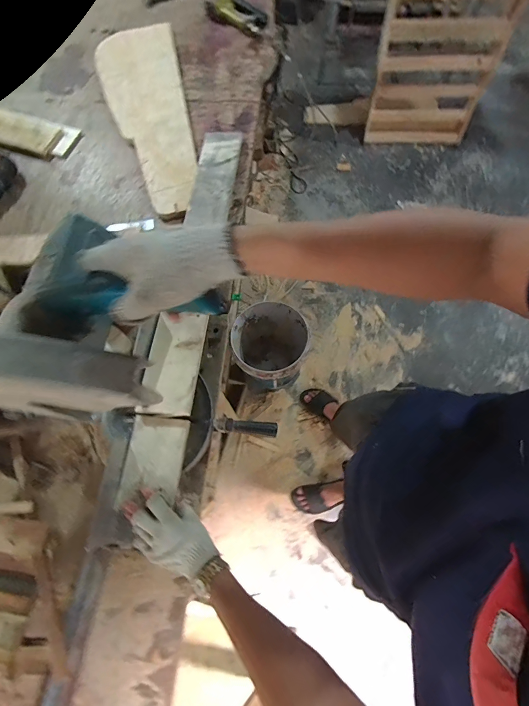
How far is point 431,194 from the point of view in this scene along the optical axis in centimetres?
165.2

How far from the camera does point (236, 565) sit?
3.980 feet

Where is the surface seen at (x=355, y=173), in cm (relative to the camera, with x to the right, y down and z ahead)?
(47.3, -93.1, 172.8)

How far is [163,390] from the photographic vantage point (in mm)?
622

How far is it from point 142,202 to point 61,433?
1.944 feet

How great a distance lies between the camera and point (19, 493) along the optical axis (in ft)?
2.019

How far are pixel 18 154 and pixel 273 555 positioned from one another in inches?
58.80

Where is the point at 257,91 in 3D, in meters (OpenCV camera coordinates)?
(-0.020, -0.768, 0.980)

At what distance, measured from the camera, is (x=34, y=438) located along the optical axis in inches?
25.85

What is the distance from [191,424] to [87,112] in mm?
958

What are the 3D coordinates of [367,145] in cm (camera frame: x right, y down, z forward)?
(54.9, -110.9, 178.0)

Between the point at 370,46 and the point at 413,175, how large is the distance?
969 mm

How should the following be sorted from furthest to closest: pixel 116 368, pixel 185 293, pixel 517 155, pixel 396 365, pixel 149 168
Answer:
pixel 517 155 > pixel 396 365 > pixel 149 168 > pixel 116 368 > pixel 185 293

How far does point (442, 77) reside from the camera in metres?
1.603

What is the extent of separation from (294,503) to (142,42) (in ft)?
5.339

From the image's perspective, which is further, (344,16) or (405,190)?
(344,16)

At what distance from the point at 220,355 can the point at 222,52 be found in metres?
0.983

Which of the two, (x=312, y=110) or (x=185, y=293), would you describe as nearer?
(x=185, y=293)

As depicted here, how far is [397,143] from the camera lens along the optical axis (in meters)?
1.777

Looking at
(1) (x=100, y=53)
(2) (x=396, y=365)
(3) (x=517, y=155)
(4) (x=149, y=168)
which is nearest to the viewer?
(4) (x=149, y=168)

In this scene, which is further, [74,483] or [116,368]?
[74,483]

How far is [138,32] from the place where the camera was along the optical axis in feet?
3.431

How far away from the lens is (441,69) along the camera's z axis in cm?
157.1
